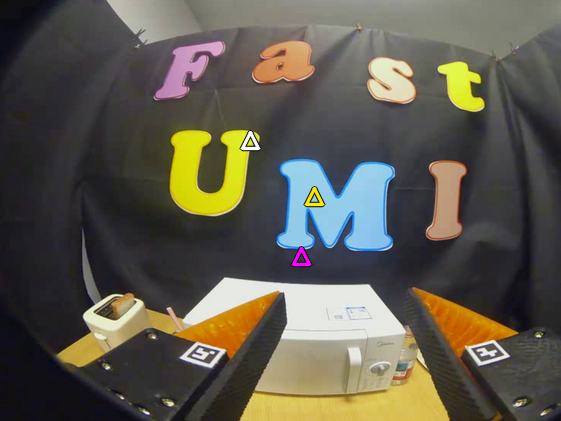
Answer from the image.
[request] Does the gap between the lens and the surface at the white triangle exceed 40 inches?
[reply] No
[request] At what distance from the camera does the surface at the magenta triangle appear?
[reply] 28 inches
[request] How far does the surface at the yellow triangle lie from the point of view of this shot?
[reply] 27 inches
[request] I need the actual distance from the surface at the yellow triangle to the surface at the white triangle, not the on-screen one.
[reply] 11 inches
